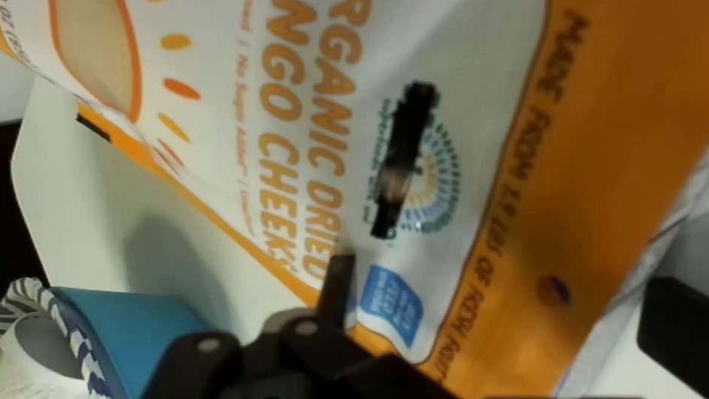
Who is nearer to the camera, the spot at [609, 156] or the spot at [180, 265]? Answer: the spot at [609, 156]
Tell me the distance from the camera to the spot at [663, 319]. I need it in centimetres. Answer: 14.2 cm
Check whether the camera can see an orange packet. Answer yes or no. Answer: yes
